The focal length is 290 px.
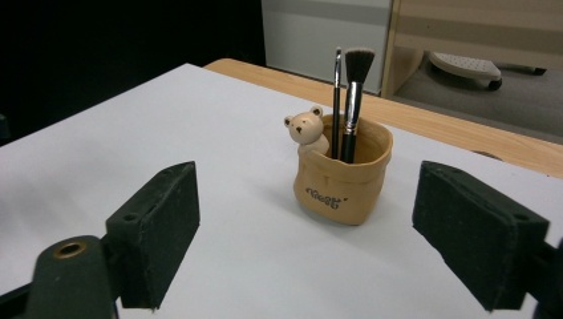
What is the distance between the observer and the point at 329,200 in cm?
24.8

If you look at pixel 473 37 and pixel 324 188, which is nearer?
pixel 324 188

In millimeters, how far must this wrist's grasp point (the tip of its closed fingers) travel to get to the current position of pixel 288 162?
229

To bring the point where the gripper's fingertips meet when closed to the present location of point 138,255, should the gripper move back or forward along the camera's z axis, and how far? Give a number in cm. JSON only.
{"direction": "back", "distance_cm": 4.8}

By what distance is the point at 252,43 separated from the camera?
1.56m

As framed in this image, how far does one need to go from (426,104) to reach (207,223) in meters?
1.57

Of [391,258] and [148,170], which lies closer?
[391,258]

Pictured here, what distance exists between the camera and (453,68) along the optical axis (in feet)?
5.29

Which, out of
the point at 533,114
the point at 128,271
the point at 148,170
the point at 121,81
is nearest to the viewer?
the point at 128,271

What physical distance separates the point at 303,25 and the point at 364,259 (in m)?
1.51

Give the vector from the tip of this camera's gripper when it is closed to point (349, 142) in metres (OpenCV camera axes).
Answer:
(0.050, -0.021, 0.135)

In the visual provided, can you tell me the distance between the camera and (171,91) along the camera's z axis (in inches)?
20.13

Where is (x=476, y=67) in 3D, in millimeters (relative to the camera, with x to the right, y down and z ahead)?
(1067, -503, 1566)

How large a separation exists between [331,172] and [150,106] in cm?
36.5

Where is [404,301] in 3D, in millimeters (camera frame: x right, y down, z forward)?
(91, 105, 212)

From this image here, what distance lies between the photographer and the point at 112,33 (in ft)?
3.80

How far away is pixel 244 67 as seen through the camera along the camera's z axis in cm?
61.5

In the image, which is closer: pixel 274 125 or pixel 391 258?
pixel 391 258

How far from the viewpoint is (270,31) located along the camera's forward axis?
166.5 centimetres

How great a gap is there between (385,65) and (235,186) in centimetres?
133.1

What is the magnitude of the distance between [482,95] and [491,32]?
543 millimetres

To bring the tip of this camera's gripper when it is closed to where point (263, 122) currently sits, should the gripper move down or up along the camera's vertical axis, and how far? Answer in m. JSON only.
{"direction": "up", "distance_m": 0.058}

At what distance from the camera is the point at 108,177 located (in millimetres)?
347

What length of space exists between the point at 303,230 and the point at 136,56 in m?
1.30

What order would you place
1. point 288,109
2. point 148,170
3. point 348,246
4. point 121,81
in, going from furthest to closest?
point 121,81, point 288,109, point 148,170, point 348,246

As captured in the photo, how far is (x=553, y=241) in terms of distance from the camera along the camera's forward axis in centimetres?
23.8

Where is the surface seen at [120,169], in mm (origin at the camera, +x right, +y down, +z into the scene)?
(-199, 13, 356)
